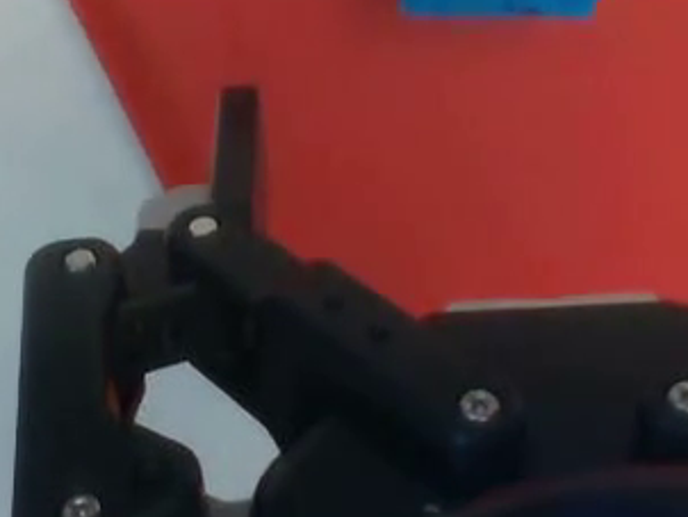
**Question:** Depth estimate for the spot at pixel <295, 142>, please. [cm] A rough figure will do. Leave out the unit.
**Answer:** 43

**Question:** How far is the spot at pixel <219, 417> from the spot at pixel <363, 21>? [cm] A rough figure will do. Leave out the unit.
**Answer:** 17

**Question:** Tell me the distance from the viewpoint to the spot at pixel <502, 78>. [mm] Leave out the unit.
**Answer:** 418

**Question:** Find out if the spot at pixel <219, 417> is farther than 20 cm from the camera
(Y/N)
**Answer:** Y

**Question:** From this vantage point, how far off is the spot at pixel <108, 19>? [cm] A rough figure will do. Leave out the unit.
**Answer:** 40

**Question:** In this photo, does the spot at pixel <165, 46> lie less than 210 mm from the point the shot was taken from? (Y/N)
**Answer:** N

